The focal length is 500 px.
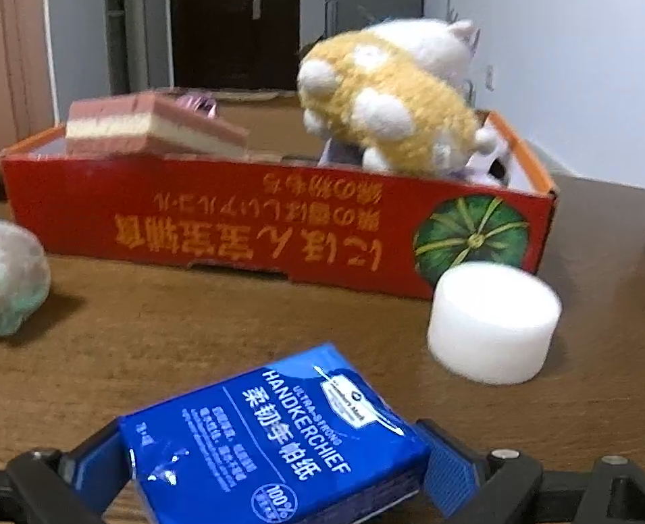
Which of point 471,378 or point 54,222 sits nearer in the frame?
point 471,378

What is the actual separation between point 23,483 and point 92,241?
24.1 cm

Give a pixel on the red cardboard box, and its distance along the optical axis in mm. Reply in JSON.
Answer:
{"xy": [274, 233], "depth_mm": 264}

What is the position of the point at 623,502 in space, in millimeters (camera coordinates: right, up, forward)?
(59, -43, 75)

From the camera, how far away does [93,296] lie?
0.258 metres

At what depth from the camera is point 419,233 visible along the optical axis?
24.8 cm

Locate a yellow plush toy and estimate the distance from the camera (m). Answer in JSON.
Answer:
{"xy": [382, 105], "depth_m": 0.217}

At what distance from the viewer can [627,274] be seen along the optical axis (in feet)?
1.039

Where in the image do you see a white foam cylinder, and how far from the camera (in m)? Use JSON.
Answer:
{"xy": [494, 324], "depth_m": 0.201}

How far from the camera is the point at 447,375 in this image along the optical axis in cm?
21.7

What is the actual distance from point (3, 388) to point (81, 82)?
3024mm

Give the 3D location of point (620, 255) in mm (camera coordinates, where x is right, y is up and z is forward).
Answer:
(234, 10, 344)

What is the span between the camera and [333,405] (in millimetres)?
128

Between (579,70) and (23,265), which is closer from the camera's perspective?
(23,265)

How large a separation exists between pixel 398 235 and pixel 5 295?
0.650 ft

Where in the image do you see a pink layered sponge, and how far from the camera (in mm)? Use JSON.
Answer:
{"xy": [152, 132], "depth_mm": 243}

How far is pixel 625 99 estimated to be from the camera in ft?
2.817

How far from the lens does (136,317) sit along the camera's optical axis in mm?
244

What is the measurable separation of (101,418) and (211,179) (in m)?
0.131

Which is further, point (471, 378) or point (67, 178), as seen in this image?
point (67, 178)

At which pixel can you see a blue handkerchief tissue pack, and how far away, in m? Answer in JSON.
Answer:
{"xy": [274, 452], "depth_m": 0.114}

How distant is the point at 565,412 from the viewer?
0.647 ft
